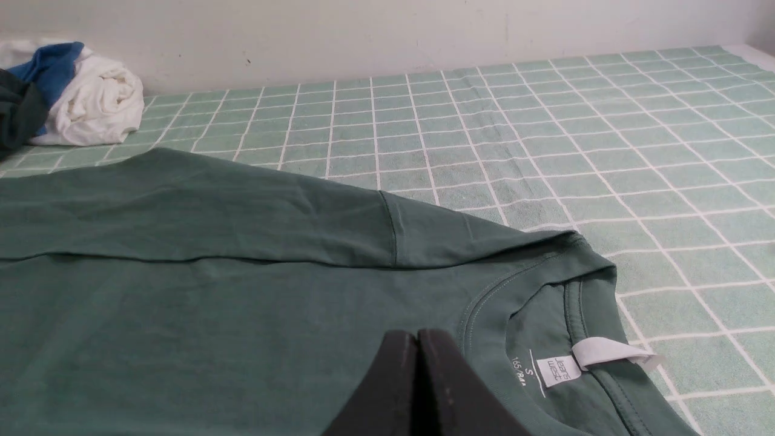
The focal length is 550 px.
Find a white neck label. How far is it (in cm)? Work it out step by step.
Location: (611, 355)
Edge pixels: (573, 352), (655, 354)
Size in the image = √((655 - 573)² + (354 - 352)²) = 82 px
True size ≈ 4.5 cm
Distance = focal length × true size / size in the image = 550 × 4.5 / 82 = 30.2 cm
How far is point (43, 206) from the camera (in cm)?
49.3
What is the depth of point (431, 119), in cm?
61.0
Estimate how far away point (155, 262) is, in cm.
41.2
